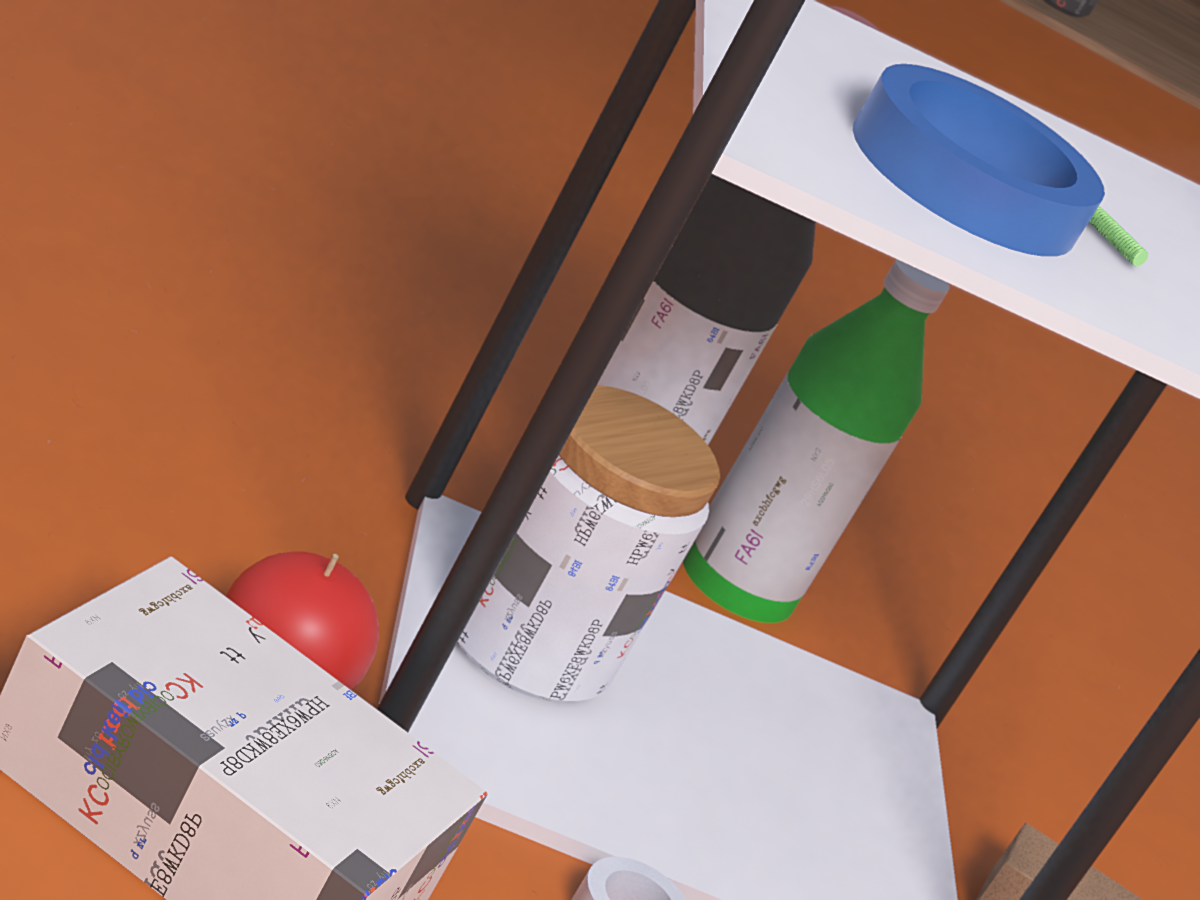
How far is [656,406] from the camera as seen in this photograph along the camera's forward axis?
1.178 m

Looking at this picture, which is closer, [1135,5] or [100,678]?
[100,678]

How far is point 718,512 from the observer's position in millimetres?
1330

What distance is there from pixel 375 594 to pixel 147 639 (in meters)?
0.219

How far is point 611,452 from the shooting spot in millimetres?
1122

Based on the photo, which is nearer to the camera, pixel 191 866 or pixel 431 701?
pixel 191 866

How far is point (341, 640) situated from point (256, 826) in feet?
0.458

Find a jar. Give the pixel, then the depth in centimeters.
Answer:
(594, 550), 112.6 centimeters

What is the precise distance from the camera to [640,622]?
1166mm

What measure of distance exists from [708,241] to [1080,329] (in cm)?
28.8

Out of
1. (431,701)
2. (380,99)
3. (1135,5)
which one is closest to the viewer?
(431,701)

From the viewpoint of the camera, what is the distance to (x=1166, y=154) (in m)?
2.368

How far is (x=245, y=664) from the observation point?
1007 mm

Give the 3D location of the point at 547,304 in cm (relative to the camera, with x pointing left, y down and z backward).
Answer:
(3.1, -8.6, -153.2)

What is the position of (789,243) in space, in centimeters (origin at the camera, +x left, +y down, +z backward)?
(-9.0, -9.8, -123.1)

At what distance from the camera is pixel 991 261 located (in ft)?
3.215

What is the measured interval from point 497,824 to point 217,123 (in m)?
0.587

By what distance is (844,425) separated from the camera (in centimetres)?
127.8
